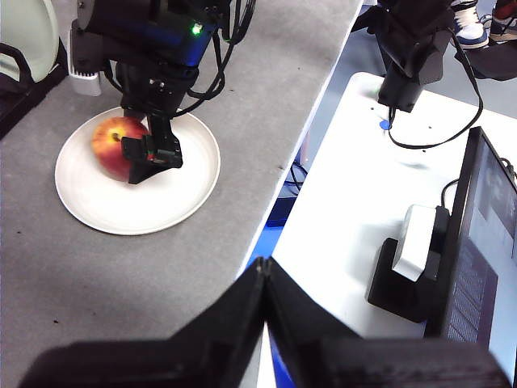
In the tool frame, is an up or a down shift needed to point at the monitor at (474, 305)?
Shift down.
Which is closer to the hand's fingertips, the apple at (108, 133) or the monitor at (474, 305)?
Should be the monitor.
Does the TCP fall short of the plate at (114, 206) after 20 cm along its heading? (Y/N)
Y
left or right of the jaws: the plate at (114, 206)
Hmm, left.
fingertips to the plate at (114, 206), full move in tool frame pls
Shift 18.6 cm to the left, 10.3 cm down and 30.8 cm forward.
